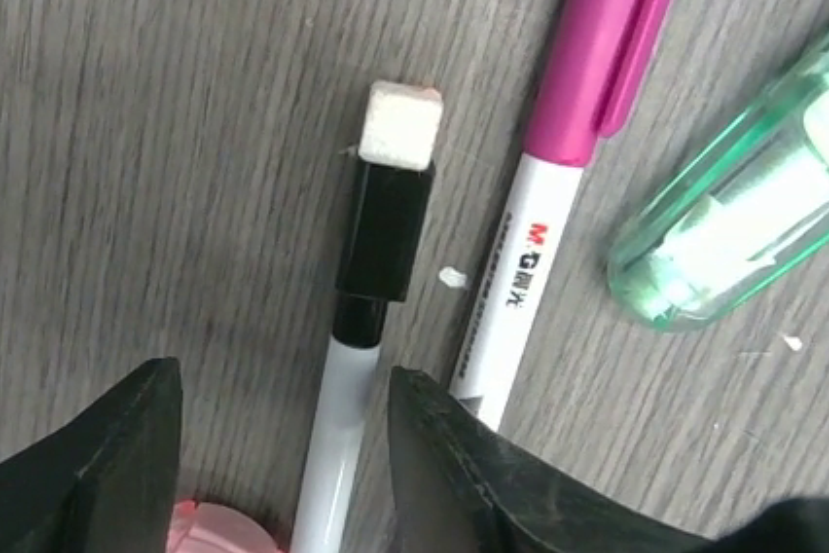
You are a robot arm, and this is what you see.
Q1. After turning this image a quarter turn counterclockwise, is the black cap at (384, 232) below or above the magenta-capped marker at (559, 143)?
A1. below

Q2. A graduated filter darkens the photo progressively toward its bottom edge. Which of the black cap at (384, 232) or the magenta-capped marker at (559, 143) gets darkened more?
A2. the black cap

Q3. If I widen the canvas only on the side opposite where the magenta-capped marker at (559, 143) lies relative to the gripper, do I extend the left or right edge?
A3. left

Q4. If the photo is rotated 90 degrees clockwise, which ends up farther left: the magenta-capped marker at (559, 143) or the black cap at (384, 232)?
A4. the black cap

